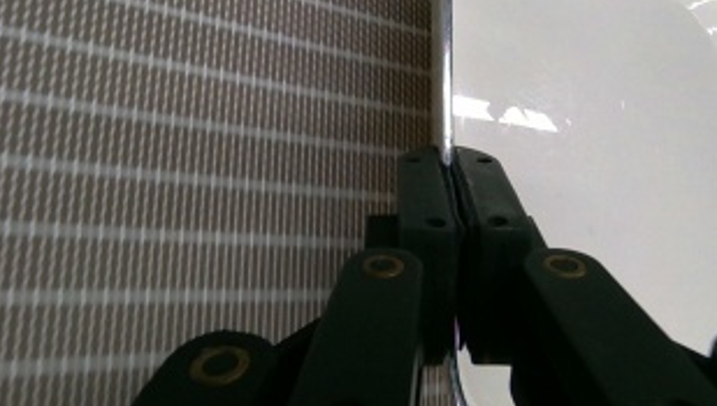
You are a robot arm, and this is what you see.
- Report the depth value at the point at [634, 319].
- Depth: 6.0cm.
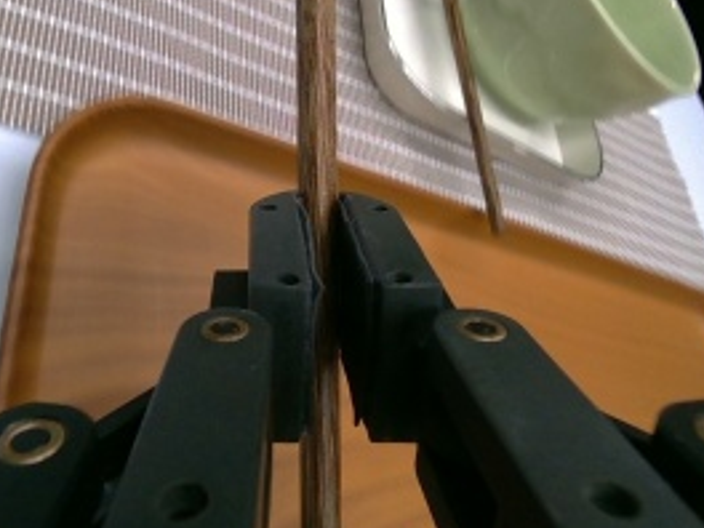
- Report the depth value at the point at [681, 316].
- Depth: 33.6cm.
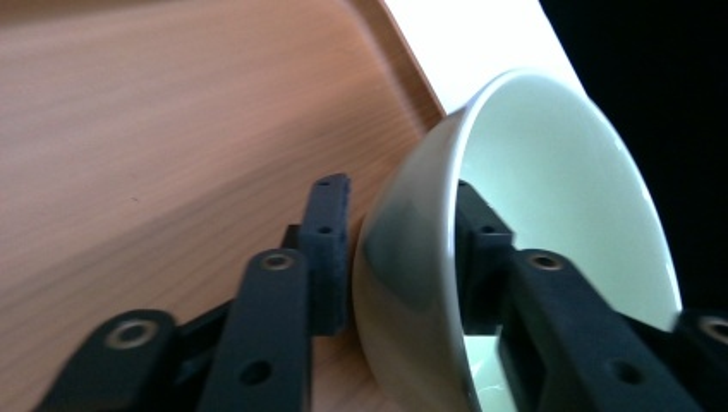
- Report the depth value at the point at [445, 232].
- Depth: 7.2cm.
